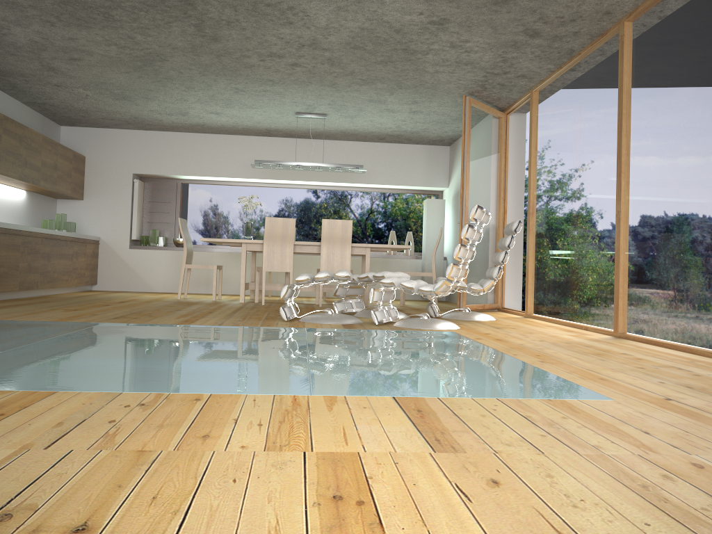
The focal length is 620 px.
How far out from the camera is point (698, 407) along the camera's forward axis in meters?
2.16

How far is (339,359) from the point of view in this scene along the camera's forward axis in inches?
120

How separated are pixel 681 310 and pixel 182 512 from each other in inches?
146

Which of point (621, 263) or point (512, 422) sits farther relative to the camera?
point (621, 263)

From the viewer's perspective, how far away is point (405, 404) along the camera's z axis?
2.06 meters

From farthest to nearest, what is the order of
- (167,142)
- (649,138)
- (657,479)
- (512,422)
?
(167,142) > (649,138) > (512,422) > (657,479)

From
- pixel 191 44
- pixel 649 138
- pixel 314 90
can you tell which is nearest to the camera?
pixel 649 138

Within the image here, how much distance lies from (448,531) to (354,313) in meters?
5.22

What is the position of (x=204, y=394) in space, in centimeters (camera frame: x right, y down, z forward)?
(-52, 50, 211)

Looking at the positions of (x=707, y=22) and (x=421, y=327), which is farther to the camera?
(x=421, y=327)

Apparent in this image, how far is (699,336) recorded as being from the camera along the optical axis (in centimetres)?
374

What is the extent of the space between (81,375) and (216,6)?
3.39 metres

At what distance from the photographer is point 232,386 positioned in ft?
7.39

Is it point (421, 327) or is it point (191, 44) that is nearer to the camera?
point (421, 327)

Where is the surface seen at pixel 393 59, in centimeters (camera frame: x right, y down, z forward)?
(35, -179, 585)

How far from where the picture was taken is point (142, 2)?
4758 mm

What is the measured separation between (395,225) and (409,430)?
843cm

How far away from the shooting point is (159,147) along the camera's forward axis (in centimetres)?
938

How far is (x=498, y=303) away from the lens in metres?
7.43

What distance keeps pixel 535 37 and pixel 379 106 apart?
8.66 ft

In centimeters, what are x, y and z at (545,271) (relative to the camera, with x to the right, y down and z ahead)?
(189, 23, 614)

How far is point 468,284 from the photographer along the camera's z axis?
20.4ft

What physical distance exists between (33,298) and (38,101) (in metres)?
2.67
